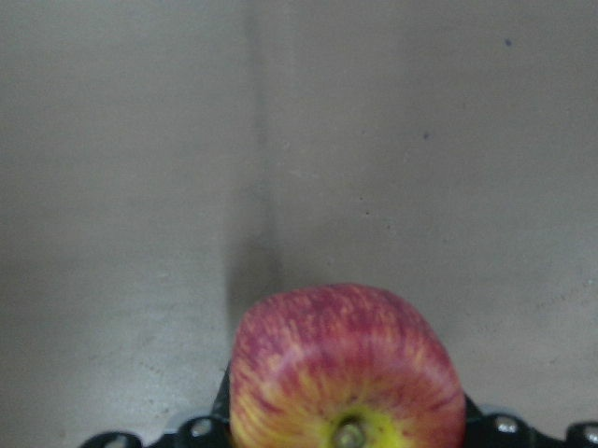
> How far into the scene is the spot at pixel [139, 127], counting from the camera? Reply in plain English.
That's 160 mm.
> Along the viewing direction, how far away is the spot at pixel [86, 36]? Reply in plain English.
It's roughly 159 mm from the lens.
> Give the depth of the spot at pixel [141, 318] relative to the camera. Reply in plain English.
Approximately 160 mm.
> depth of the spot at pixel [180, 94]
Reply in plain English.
Close to 160 mm.
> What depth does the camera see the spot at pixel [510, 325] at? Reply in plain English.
Depth: 165 mm.
